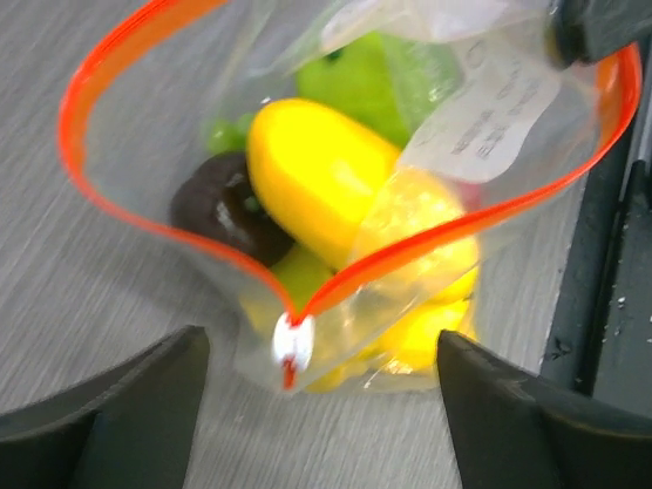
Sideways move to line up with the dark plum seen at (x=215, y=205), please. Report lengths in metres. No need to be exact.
Maybe 0.05 metres to the left.
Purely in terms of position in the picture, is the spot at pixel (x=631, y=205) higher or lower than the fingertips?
The spot at pixel (x=631, y=205) is higher in the picture.
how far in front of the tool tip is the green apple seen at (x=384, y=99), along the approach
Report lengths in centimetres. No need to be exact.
Something like 10 centimetres.
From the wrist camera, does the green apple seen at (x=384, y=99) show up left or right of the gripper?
Easy: right.
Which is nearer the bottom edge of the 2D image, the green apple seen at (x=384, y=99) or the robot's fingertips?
The robot's fingertips are nearer the bottom of the 2D image than the green apple seen at (x=384, y=99).
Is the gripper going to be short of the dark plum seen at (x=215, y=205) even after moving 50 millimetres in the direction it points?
yes
